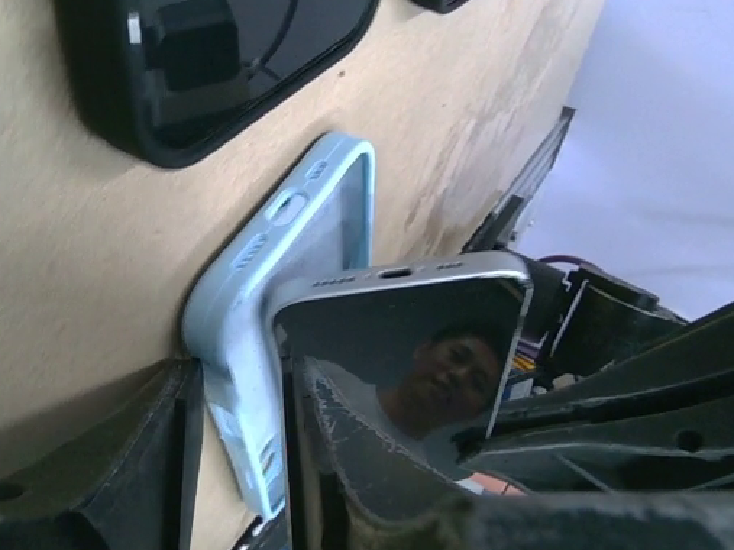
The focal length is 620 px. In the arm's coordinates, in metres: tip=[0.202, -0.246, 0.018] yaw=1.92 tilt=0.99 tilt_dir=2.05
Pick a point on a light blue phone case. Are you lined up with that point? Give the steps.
Light blue phone case: at (304, 238)
Where the gripper would land if it went straight down: (231, 363)
Offset right in the picture ≈ 0.034 m
Offset up in the picture ≈ 0.014 m
Picture right, in the arm's axes = (cos(yaw), sin(yaw)) = (cos(1.92), sin(1.92)) = (-0.342, 0.940)
Picture up, in the arm's axes = (-sin(yaw), cos(yaw)) = (-0.940, -0.342)
Move = offset right × picture right + offset up × picture up = 0.034 × (-0.342, 0.940) + 0.014 × (-0.940, -0.342) = (-0.025, 0.027) m
Target = tip + move = (0.202, -0.246) + (-0.025, 0.027) = (0.177, -0.219) m
Distance to move = √((-0.025)² + 0.027²) = 0.037 m
Lined up (within 0.02 m)? 0.037 ≥ 0.02, so no
